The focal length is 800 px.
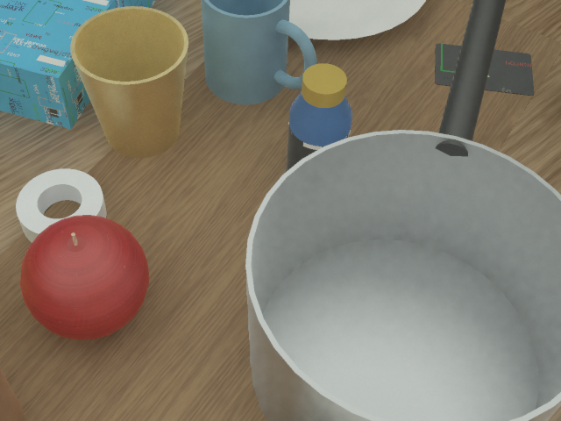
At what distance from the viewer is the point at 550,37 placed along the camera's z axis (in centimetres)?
74.3

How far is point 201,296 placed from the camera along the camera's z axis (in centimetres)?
56.0

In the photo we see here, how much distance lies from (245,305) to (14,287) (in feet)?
0.532

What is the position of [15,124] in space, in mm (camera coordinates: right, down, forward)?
(-216, -70, 654)

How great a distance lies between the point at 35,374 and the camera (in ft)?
1.705

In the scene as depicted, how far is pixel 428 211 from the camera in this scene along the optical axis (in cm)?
55.9

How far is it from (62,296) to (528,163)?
0.380 meters

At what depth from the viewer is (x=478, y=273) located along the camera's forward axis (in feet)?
1.885

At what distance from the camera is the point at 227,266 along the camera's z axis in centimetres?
57.6

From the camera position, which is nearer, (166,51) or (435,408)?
(435,408)

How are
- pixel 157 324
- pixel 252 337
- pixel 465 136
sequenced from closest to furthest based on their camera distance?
pixel 252 337
pixel 465 136
pixel 157 324

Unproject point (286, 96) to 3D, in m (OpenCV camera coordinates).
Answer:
(0.005, -0.097, 0.682)

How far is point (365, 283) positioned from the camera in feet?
1.857

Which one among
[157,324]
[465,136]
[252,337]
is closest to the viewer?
[252,337]

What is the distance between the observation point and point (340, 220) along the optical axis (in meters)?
0.561

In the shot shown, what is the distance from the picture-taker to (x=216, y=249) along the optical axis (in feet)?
1.917

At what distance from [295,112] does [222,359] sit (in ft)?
0.577

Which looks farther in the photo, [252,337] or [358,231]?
[358,231]

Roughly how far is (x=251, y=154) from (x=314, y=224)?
0.389ft

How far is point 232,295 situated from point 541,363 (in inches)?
8.32

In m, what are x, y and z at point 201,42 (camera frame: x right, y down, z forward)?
(-0.071, -0.151, 0.722)

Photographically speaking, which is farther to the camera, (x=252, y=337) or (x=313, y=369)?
(x=313, y=369)

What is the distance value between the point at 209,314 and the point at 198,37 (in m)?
0.289
